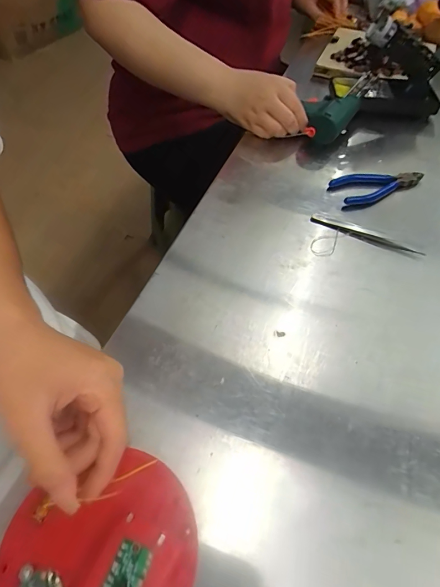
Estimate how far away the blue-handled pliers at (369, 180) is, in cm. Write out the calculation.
Opposite edges: (326, 188), (417, 184)
Actual size parallel to the image plane ~ 12.0 cm
Apparent size = sqrt((417 - 326)**2 + (188 - 184)**2) = 91 px
Focal length ~ 360 px
Depth = focal length * actual size / apparent size = 360 * 12.0 / 91 = 47.5 cm
